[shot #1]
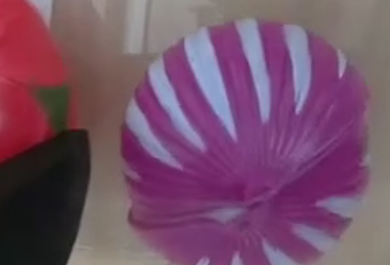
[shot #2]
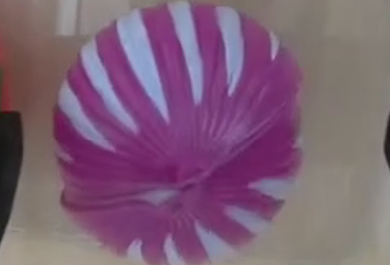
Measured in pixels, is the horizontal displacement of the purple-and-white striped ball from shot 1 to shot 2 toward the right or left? left
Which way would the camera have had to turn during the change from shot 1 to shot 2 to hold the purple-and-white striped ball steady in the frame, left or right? left
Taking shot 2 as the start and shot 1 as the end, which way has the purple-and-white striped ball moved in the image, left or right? right
